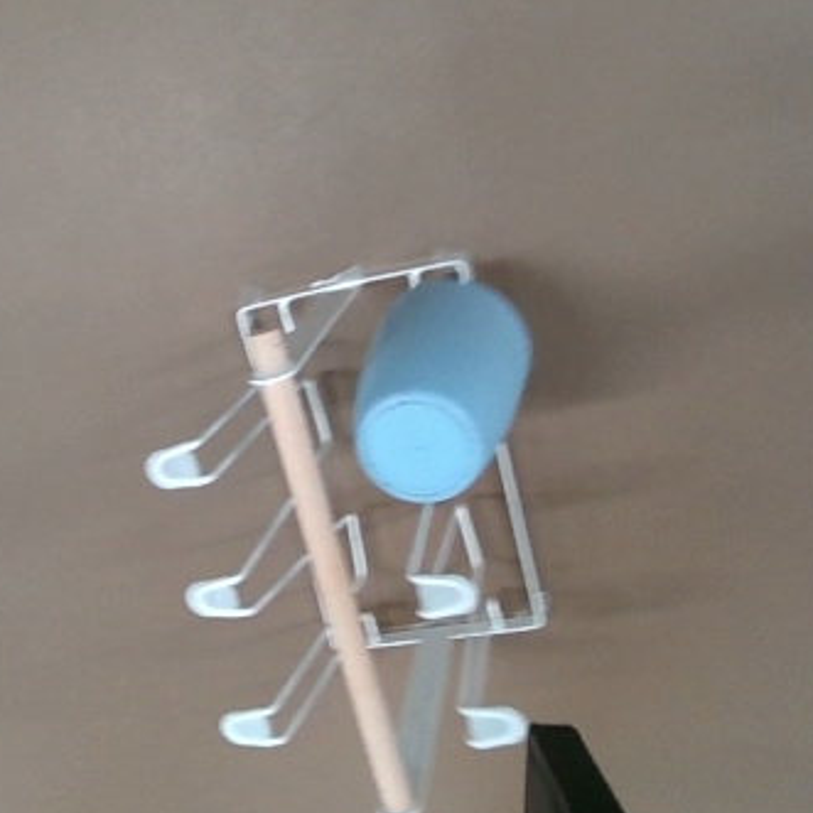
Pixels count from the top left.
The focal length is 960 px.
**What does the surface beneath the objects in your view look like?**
Plain brownish-grey surface

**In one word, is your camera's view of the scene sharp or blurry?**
Blurry

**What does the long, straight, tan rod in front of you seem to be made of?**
Wood

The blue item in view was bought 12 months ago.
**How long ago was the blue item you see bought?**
12 months ago

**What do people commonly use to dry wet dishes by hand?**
A dish towel

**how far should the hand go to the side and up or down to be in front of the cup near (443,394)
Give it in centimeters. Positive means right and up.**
+6.7, +5.3

